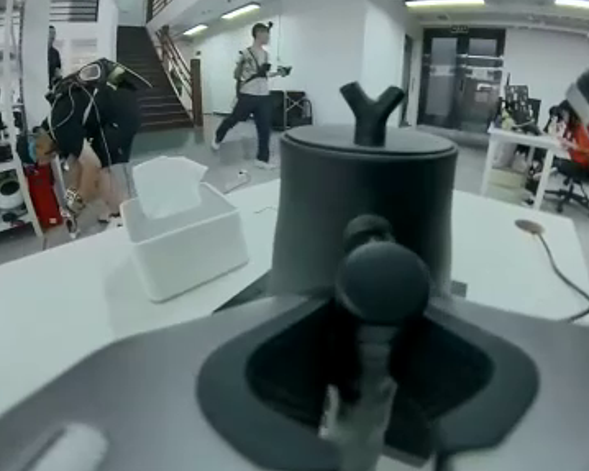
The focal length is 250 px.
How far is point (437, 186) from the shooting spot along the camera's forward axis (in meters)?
0.097

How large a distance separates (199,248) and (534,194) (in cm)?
284.5

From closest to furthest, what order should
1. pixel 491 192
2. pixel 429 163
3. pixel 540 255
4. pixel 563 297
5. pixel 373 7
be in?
pixel 429 163 → pixel 563 297 → pixel 540 255 → pixel 491 192 → pixel 373 7

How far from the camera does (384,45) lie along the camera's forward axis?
2949mm

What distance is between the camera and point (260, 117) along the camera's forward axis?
2.804 metres

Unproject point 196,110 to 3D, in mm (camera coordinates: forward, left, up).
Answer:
(4221, 1932, 2183)

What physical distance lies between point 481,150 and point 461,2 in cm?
269.1

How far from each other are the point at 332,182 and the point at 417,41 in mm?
5917

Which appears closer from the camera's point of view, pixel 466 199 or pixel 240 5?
pixel 466 199

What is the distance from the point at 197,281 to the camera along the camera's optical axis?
28.7 centimetres

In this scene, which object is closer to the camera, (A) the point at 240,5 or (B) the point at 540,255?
(B) the point at 540,255

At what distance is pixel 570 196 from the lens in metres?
1.611

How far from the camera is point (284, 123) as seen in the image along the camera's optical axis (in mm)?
3785

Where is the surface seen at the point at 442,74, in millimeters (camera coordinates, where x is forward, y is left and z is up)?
(3792, -3020, 3293)

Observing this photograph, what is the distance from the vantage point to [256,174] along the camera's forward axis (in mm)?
2848

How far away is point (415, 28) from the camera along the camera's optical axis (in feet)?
11.286

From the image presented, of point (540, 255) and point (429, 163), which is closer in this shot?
point (429, 163)

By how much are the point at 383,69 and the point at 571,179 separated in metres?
3.168

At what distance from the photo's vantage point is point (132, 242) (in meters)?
0.234

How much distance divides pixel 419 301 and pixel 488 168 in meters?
2.257

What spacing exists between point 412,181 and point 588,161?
2.878 metres

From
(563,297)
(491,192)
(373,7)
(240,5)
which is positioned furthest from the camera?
(240,5)

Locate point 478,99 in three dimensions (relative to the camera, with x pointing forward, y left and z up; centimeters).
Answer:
(354.0, -365.6, 261.6)
